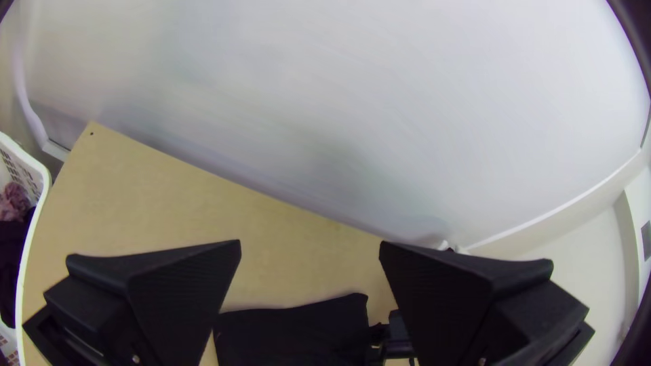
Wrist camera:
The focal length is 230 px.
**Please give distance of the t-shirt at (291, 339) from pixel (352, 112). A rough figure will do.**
42cm

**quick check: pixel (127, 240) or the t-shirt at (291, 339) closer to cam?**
pixel (127, 240)

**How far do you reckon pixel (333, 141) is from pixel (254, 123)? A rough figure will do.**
15cm

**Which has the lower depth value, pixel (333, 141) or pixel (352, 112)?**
pixel (352, 112)

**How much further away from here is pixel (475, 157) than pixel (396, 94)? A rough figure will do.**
10cm

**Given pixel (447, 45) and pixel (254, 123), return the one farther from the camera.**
pixel (254, 123)

